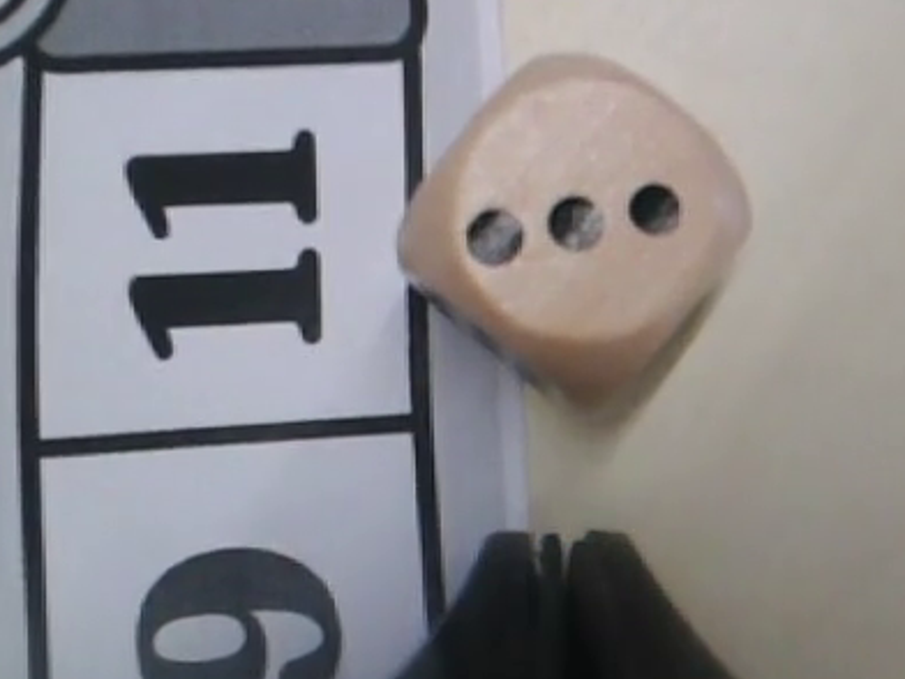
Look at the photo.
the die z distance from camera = 4.3 inches
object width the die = 1.1 inches
